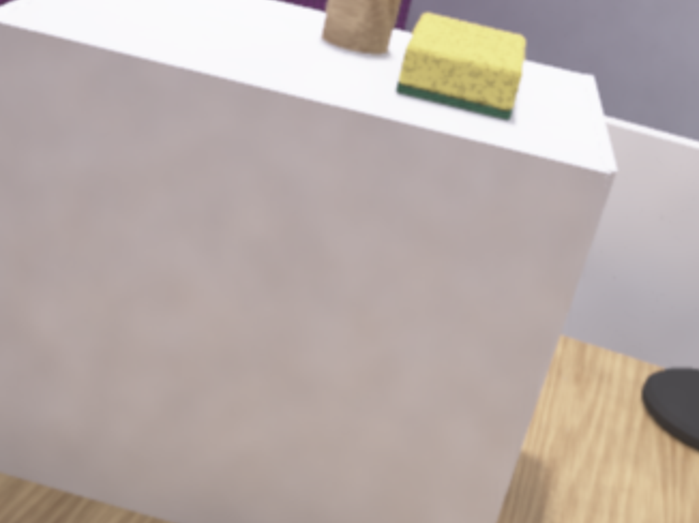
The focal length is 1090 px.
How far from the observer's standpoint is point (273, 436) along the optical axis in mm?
660

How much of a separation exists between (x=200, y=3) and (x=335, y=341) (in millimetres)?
251

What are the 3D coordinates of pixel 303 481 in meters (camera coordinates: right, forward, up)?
(-0.028, 0.670, -0.135)

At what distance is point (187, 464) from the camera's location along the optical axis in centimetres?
67.8

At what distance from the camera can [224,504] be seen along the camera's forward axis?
27.01 inches

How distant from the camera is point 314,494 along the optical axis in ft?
2.21

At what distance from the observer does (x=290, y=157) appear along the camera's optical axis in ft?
1.93

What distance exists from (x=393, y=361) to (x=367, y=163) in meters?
0.12

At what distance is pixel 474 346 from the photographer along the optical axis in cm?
61.7

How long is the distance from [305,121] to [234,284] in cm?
10.7

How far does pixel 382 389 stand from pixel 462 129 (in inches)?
6.27

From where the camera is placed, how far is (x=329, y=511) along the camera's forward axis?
67.6 centimetres

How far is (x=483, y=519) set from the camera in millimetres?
662

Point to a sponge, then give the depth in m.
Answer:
[462, 67], 0.606 m

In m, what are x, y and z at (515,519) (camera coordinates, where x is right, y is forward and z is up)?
(0.117, 0.784, -0.183)
